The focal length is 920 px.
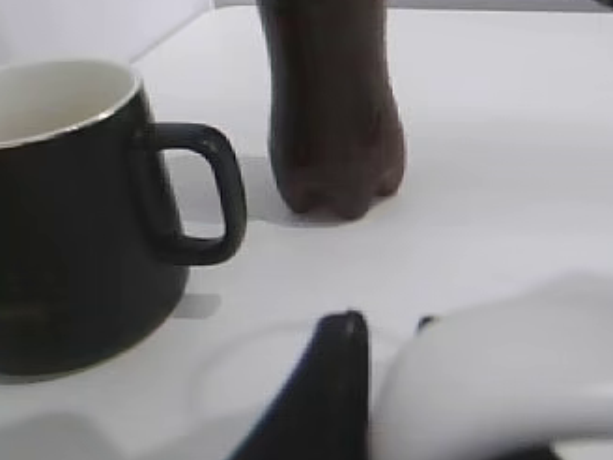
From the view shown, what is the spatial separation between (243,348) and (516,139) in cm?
20.2

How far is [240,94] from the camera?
1.809 feet

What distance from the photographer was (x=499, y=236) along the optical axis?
0.387m

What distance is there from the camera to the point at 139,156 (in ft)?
1.083

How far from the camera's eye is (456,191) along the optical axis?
16.67 inches

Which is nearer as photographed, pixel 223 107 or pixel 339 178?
pixel 339 178

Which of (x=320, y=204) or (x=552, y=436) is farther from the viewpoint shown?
(x=320, y=204)

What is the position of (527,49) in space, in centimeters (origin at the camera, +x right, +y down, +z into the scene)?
(14.2, -11.5, 57.5)

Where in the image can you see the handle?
[555, 380]

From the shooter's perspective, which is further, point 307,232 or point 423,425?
point 307,232

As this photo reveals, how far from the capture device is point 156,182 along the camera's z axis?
0.341 metres

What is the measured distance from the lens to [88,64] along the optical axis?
365 millimetres

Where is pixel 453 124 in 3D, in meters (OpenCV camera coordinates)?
(0.079, -0.057, 0.488)

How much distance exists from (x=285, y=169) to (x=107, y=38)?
23.1 centimetres

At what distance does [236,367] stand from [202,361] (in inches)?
0.52

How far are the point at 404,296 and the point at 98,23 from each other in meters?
0.312

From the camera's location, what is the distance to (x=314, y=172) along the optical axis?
397 millimetres

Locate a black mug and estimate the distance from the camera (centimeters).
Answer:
(53, 212), 31.2 centimeters

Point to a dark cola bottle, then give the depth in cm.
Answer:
(327, 101), 38.4 cm

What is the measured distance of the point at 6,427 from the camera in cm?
31.7
